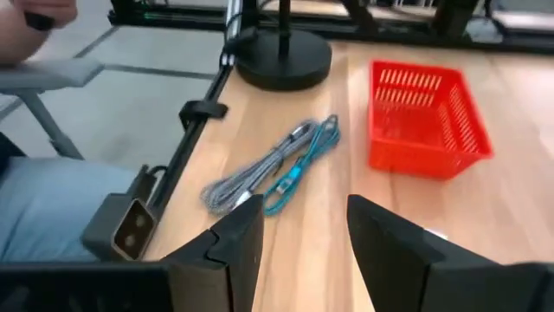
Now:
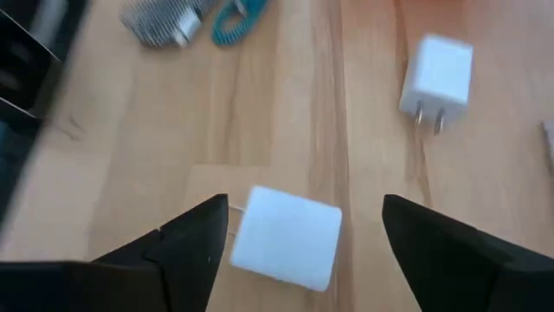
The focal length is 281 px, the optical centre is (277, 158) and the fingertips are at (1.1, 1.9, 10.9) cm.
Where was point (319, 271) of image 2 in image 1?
out of view
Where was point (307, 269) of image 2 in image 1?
out of view
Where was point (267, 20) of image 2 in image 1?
[296, 198]
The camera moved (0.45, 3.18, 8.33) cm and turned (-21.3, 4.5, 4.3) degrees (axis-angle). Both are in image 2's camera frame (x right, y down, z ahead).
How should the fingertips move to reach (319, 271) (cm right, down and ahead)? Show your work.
In image 1: out of view, so can't triangulate
Depth: about 12.6 cm
Right of the camera = (x - centre x) * depth / focal length = (319 - 277) * 12.6 / 281 = 1.9 cm
Down from the camera = (y - centre y) * depth / focal length = (271 - 158) * 12.6 / 281 = 5.1 cm
Offset = (right, down, depth) - fingertips = (1.9, 5.1, 12.6) - (1.1, 1.9, 10.9) = (0.8, 3.2, 1.7) cm
Between the fingers? no
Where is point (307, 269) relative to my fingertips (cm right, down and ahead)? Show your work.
In image 1: out of view, so can't triangulate
Depth: about 12.6 cm
Right of the camera = (x - centre x) * depth / focal length = (307 - 277) * 12.6 / 281 = 1.3 cm
Down from the camera = (y - centre y) * depth / focal length = (269 - 158) * 12.6 / 281 = 5.0 cm
Offset = (right, down, depth) - fingertips = (1.3, 5.0, 12.6) - (1.1, 1.9, 10.9) = (0.2, 3.1, 1.7) cm
Between the fingers? no
